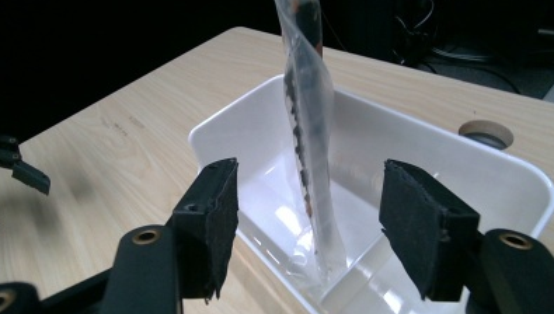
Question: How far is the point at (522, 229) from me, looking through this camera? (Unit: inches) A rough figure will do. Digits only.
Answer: 7

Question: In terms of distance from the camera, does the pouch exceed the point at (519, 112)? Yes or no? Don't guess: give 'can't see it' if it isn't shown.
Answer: no

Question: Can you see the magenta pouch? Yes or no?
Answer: no

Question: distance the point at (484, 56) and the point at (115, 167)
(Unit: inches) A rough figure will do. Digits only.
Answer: 67

